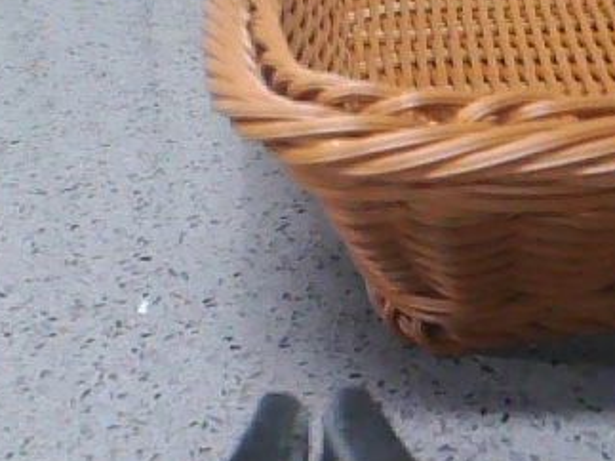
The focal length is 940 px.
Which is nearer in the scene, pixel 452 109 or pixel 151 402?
pixel 452 109

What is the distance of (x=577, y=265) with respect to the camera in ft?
0.558

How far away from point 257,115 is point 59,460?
78 mm

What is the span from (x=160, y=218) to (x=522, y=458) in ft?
0.370

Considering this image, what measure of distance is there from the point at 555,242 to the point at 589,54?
0.152 meters

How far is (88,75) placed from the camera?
0.314 metres

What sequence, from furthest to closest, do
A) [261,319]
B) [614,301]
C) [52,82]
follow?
[52,82] > [261,319] > [614,301]

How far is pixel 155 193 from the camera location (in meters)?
0.252

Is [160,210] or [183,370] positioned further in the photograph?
[160,210]

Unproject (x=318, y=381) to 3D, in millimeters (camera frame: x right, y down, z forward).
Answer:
(2, 31, 192)

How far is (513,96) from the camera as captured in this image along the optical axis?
0.462 ft

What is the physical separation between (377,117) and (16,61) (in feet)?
0.714

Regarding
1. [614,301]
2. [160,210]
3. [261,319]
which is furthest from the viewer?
[160,210]

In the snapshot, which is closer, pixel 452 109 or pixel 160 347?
pixel 452 109

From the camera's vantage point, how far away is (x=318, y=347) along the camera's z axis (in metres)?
0.200

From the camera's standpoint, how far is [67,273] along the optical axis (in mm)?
224

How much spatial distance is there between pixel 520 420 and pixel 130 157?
0.139m

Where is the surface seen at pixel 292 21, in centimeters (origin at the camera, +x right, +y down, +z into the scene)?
(-0.4, -4.9, 22.2)

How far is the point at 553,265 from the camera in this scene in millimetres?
170

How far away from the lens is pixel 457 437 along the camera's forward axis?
0.178 m

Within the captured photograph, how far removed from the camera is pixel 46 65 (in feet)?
1.051

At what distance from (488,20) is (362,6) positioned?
0.147 ft

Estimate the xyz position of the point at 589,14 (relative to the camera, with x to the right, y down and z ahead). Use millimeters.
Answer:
(97, -74, 323)
